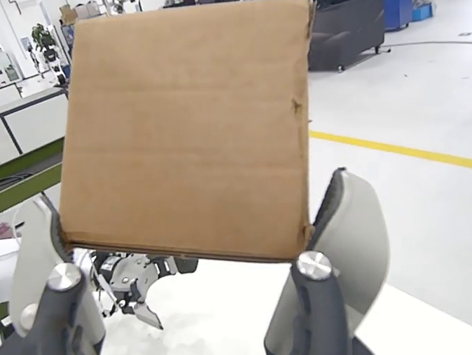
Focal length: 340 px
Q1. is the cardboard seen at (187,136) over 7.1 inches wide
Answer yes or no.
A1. No.

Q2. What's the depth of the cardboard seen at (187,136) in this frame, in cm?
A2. Approximately 10.1 centimeters.

